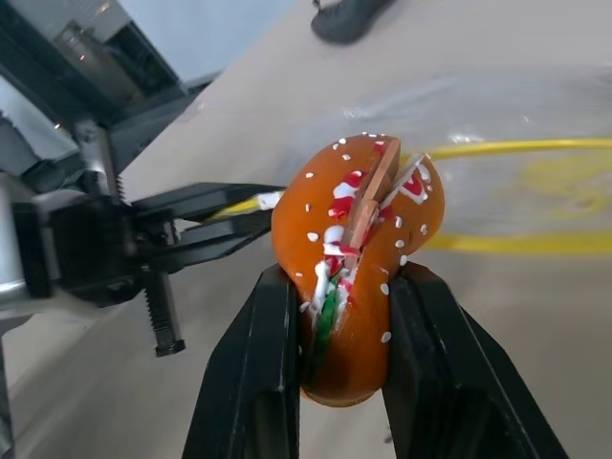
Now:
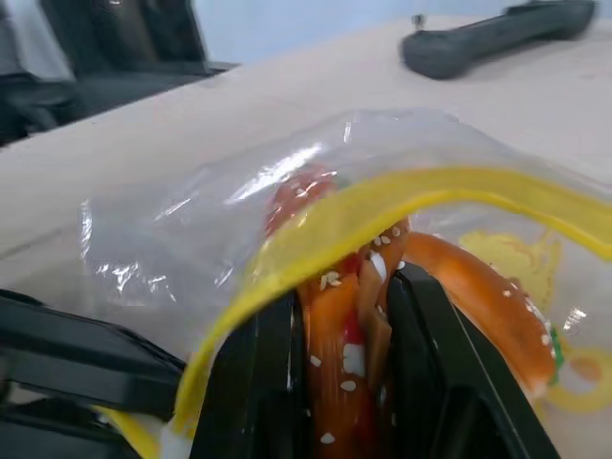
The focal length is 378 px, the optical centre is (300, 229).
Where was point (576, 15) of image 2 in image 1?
out of view
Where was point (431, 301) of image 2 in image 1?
on the gripper
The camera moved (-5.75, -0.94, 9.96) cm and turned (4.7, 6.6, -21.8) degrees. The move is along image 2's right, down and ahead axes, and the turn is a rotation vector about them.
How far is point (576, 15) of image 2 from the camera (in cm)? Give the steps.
Same point in image 1: out of view, so can't triangulate
Depth ≈ 37.9 cm
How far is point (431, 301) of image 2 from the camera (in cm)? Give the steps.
Same point in image 1: it moves with the camera, so can't triangulate
Depth ≈ 6.8 cm
